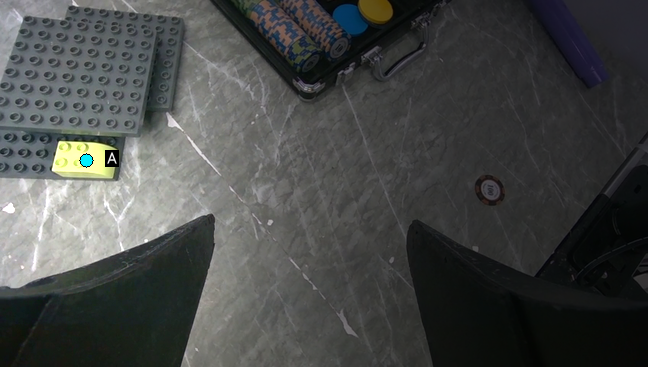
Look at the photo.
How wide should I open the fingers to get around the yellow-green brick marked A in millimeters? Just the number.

37

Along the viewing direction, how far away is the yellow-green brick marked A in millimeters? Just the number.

323

